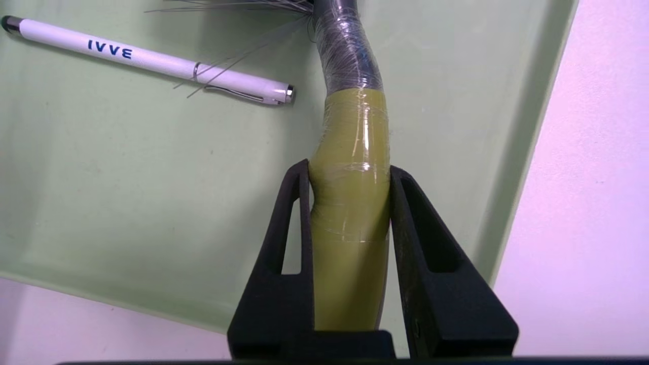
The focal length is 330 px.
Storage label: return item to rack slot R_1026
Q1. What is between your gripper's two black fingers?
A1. A long yellow-green object wrapped in clear film is between my fingers.

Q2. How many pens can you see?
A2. I can see one pen.

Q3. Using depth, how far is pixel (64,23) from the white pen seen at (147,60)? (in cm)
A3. Best guess: 4.8 cm.

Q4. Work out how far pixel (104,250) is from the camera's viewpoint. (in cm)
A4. 16.1 cm, roughly.

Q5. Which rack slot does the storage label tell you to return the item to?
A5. The label says to return it to rack slot R_1026.

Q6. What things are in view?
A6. A white pen, a yellow-green wrapped object with thin bristles, a pale green tray and black gripper fingers

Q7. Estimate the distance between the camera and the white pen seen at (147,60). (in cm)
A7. I'd say 15.1 cm.

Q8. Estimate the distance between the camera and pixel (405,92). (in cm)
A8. 16.3 cm, roughly.

